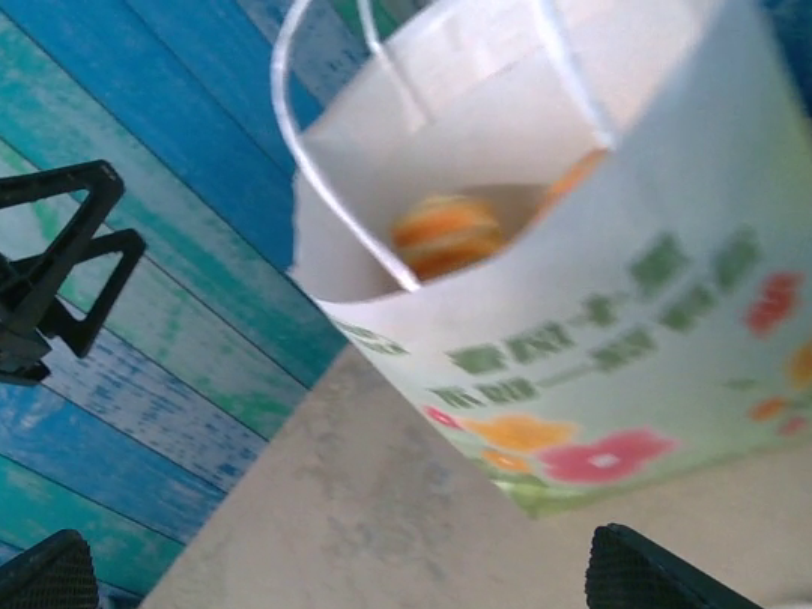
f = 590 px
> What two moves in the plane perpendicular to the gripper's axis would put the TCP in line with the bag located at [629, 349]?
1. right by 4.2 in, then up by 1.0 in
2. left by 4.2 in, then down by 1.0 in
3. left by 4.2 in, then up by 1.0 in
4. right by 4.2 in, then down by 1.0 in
4
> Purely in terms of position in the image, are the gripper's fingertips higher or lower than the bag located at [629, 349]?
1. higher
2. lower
2
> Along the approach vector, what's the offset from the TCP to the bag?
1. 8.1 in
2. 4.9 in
2
